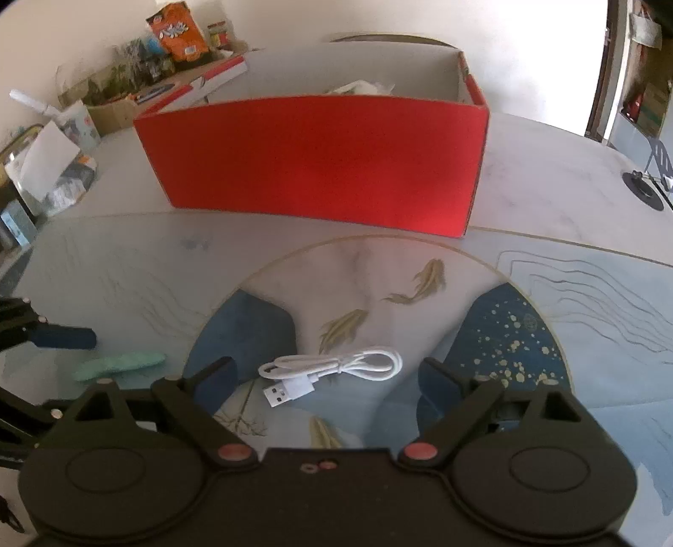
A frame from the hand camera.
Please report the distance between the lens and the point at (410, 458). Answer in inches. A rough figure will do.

2 in

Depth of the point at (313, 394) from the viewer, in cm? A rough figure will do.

16 cm

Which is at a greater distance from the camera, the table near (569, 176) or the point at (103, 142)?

The point at (103, 142)

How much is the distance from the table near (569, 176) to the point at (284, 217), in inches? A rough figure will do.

13 in

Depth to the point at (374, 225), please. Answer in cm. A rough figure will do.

24 cm

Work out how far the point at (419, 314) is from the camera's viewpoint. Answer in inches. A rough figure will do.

8 in

